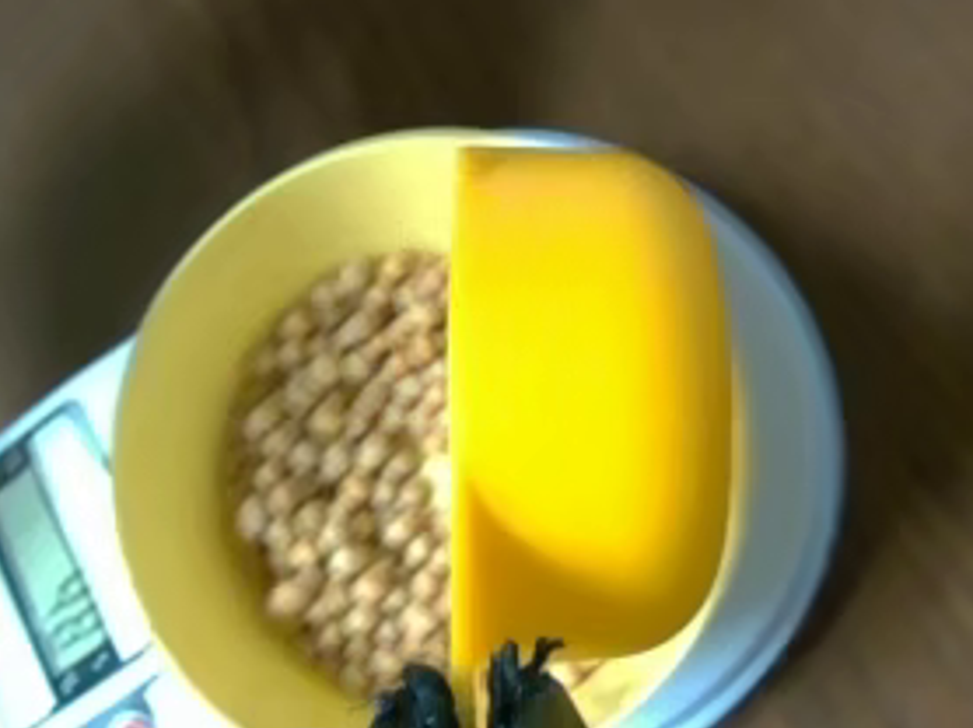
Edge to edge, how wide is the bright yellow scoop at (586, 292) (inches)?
1.2 in
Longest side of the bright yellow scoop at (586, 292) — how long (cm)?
5.8 cm
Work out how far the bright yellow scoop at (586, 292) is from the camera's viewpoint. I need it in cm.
12.3 cm
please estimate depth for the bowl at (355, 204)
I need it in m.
0.223 m
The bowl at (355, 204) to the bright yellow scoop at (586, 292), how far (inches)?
4.3 in
